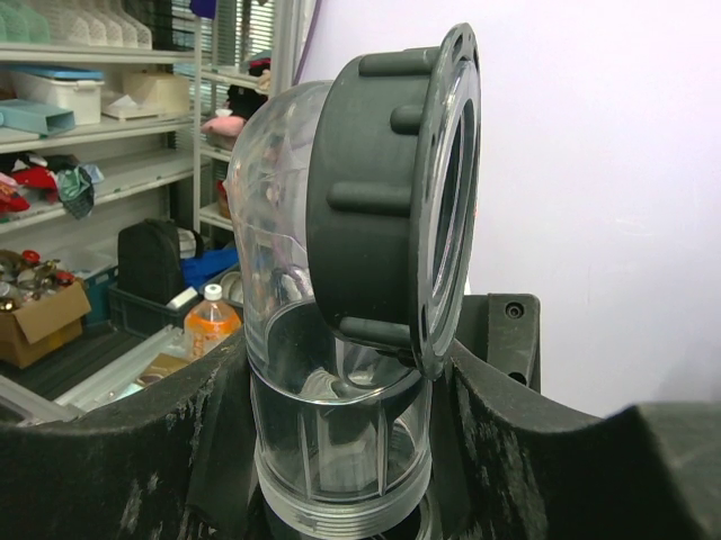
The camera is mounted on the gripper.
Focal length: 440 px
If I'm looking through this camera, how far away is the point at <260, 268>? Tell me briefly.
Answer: The depth is 9.4 cm.
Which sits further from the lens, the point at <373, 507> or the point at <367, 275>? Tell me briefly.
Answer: the point at <373, 507>
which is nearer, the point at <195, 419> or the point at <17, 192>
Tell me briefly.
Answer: The point at <195, 419>, I think.
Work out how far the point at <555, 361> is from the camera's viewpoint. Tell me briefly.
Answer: The camera is 65.3 cm from the point at <555, 361>.
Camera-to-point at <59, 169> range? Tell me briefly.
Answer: That's 194.4 cm.
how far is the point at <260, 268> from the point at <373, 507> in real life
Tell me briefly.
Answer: They're about 6.9 cm apart.
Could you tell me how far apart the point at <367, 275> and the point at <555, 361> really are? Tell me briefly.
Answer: It's about 65.7 cm.
